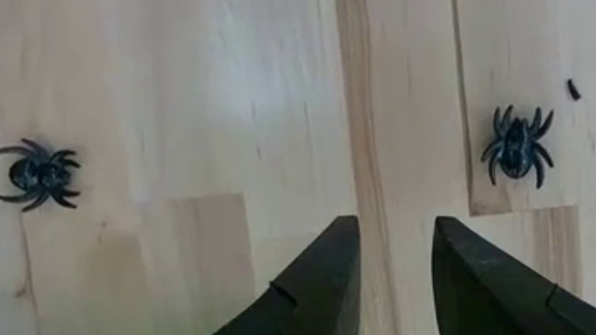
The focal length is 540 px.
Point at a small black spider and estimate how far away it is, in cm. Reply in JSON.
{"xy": [38, 174], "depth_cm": 20.3}
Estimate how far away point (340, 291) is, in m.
0.073
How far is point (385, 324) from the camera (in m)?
0.215
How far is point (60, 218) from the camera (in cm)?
20.6
